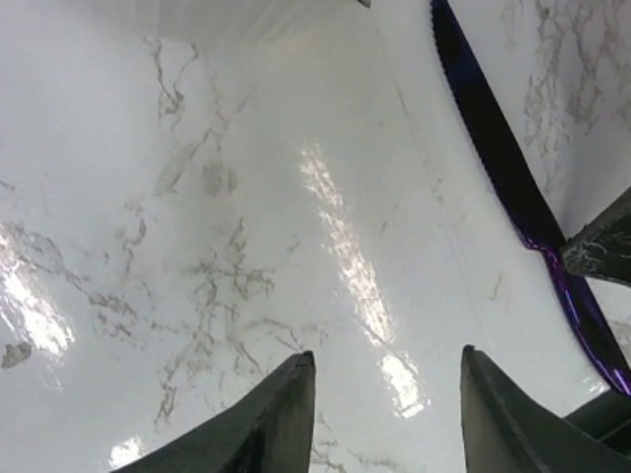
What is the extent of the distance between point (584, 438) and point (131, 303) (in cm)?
18.1

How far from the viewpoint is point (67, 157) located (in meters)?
0.225

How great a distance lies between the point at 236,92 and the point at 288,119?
0.021 metres

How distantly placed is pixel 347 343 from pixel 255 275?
0.048 m

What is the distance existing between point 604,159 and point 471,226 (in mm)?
76

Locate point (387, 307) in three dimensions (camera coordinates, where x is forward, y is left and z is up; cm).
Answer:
(26.0, -3.0, -3.0)

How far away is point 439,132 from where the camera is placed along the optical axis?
25.9cm

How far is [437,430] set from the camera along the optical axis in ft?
0.893

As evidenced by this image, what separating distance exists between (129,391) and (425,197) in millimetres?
138

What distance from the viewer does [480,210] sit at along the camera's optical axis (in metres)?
0.267

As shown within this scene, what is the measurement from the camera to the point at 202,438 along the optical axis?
93mm

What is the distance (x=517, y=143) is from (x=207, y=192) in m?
0.132

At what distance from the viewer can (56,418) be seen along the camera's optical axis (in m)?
0.232

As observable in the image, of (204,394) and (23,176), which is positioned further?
(204,394)

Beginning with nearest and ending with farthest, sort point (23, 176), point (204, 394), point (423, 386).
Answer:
point (23, 176), point (204, 394), point (423, 386)

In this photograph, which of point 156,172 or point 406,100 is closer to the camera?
point 156,172

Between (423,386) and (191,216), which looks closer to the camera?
(191,216)

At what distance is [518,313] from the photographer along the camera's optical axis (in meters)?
0.277

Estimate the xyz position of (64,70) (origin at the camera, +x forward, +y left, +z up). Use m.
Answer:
(0.223, 0.082, 0.054)

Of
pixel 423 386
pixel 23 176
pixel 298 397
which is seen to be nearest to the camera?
pixel 298 397

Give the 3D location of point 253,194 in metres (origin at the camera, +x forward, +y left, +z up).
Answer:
(0.242, 0.023, 0.015)

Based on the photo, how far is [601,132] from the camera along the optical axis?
0.279 metres

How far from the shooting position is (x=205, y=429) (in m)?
0.098
